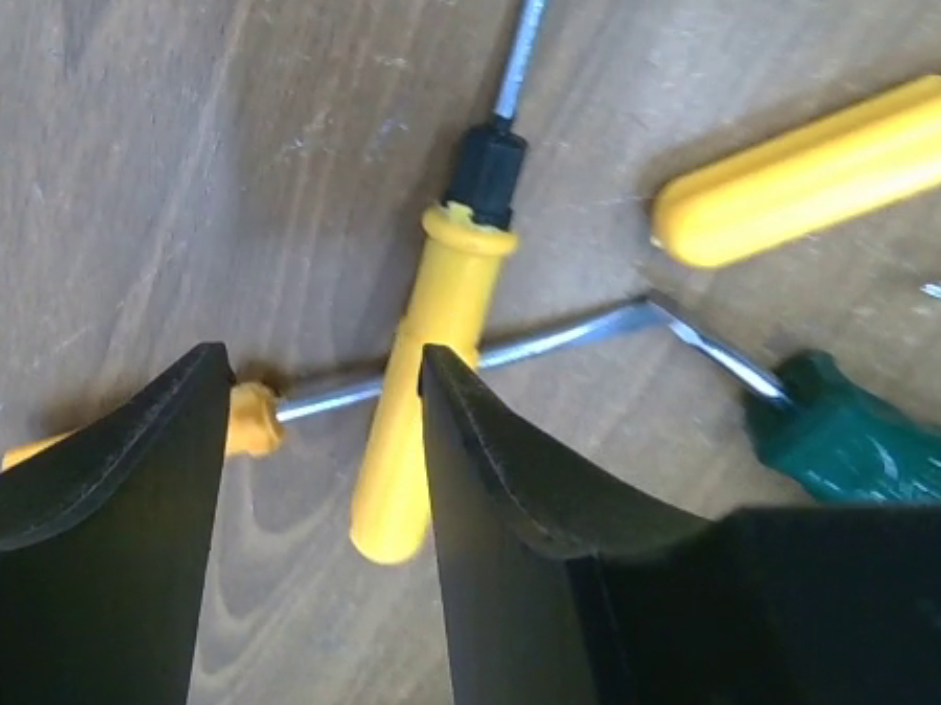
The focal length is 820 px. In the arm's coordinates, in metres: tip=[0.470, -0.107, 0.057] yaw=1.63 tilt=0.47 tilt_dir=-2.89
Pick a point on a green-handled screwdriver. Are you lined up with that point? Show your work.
Green-handled screwdriver: at (883, 448)
Where the gripper would land: (341, 280)
Offset right in the image ~ 0.111 m
Offset up in the image ~ -0.024 m
Image right, in the arm's axes = (cos(yaw), sin(yaw)) = (cos(1.63), sin(1.63)) = (-0.059, 0.998)
Image up, in the arm's axes = (-sin(yaw), cos(yaw)) = (-0.998, -0.059)
Move = offset right * image right + offset up * image up = 0.111 * (-0.059, 0.998) + (-0.024) * (-0.998, -0.059) = (0.017, 0.112) m
Goal = tip + move = (0.470, -0.107) + (0.017, 0.112) = (0.487, 0.005) m
Distance to move = sqrt(0.017**2 + 0.112**2) = 0.113 m
Lined up (within 0.02 m)? 0.113 >= 0.02, so no
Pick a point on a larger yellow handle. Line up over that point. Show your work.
Larger yellow handle: at (841, 176)
Where the gripper would land: (341, 280)
Offset right in the image ~ 0.092 m
Offset up in the image ~ 0.031 m
Image right, in the arm's axes = (cos(yaw), sin(yaw)) = (cos(1.63), sin(1.63)) = (-0.059, 0.998)
Image up, in the arm's axes = (-sin(yaw), cos(yaw)) = (-0.998, -0.059)
Move = offset right * image right + offset up * image up = 0.092 * (-0.059, 0.998) + 0.031 * (-0.998, -0.059) = (-0.036, 0.090) m
Goal = tip + move = (0.470, -0.107) + (-0.036, 0.090) = (0.434, -0.017) m
Distance to move = sqrt((-0.036)**2 + 0.090**2) = 0.097 m
Lined up before the move (within 0.02 m)? 0.097 >= 0.02, so no
